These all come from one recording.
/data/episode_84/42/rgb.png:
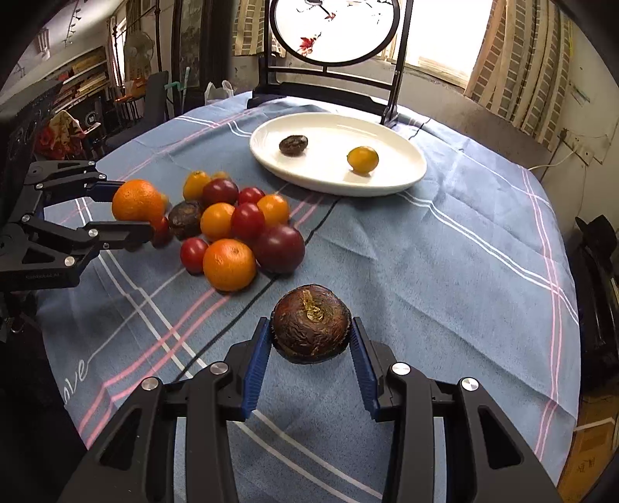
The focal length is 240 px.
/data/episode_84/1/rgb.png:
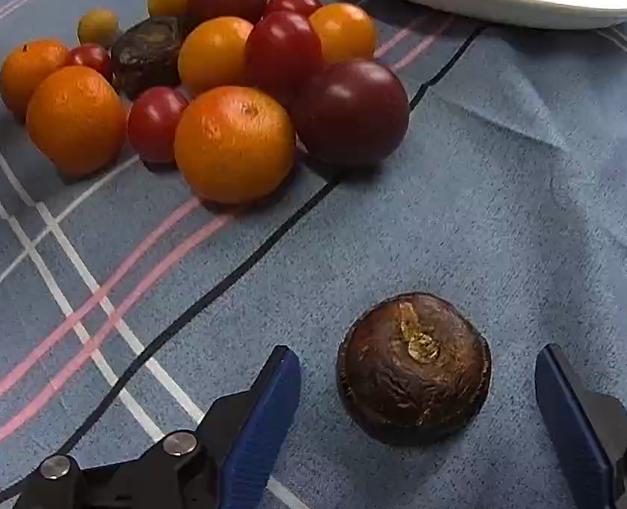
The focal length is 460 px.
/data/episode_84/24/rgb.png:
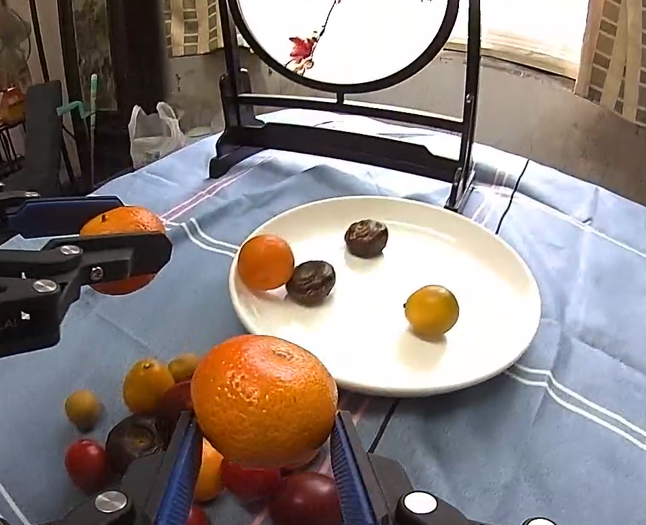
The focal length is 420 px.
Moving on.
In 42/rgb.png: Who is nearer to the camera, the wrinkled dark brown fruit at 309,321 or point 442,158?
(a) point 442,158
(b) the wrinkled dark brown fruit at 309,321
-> (b)
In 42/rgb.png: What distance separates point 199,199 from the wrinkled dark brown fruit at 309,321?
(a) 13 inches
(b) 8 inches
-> (b)
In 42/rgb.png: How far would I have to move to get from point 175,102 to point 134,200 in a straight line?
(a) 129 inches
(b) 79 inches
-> (b)
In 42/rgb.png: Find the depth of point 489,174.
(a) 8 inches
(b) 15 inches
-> (b)
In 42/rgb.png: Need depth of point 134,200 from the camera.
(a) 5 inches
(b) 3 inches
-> (a)
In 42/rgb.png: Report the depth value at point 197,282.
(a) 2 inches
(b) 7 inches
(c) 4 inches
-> (b)
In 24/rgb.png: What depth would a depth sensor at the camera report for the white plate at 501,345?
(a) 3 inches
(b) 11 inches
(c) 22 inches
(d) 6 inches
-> (b)
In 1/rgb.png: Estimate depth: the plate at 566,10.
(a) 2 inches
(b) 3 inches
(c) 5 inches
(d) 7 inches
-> (d)
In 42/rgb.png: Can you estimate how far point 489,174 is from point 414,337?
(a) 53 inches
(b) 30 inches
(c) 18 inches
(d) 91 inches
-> (c)
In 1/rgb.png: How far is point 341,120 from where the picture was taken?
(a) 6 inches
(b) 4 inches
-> (a)
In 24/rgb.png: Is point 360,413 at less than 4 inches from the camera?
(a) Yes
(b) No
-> (b)
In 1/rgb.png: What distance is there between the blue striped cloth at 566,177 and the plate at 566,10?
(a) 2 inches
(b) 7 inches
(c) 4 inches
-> (c)
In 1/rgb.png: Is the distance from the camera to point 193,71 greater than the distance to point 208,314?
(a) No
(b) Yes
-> (b)
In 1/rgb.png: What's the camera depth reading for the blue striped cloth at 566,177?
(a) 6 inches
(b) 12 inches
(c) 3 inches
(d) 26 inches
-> (a)
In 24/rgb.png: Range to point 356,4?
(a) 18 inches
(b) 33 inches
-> (a)
